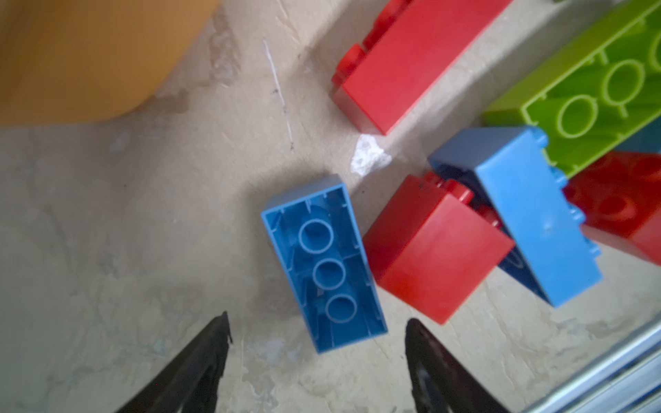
To centre the blue lego brick seen at 494,159 in the next shot, should the wrist yaw left or right?
(1) right
(2) left
(1)
In a list sorted by increasing x-coordinate, would an object exactly at the image centre come after or before the blue lego brick seen at 494,159?
(1) after
(2) before
(2)
Gripper yanks the red lego seen at 434,248 sideways, camera view: which way does it go, right or left?
(1) left
(2) right
(1)
